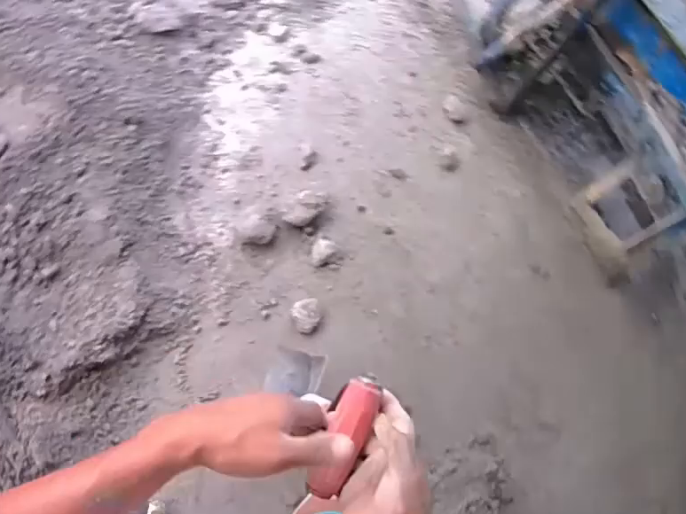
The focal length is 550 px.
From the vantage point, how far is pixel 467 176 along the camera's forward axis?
6.840 ft

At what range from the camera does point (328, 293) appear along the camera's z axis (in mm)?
1768

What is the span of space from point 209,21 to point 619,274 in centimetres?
197.4

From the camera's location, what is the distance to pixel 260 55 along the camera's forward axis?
6.542 feet

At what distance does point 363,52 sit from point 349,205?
71.5 centimetres

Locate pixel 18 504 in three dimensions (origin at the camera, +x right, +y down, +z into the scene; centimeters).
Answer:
(-22.7, 18.3, 31.9)

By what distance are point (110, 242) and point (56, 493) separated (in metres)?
1.213

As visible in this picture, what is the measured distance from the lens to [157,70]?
170.1cm

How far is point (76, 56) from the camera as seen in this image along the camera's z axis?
1.458 metres

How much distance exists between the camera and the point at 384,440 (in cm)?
42.4

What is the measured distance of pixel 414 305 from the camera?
1.833 m

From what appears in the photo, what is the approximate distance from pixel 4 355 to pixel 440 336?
1.367 m

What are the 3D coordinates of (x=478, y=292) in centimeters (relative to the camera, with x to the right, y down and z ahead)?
(49.0, 11.3, 192.9)

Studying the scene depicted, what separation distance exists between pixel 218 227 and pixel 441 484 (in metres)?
1.080

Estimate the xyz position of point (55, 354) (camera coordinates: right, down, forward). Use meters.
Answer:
(-0.745, 0.254, 1.278)

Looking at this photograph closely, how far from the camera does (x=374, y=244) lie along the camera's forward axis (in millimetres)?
1862

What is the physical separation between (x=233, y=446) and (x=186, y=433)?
3.8 centimetres

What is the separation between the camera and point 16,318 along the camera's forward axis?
1289 mm
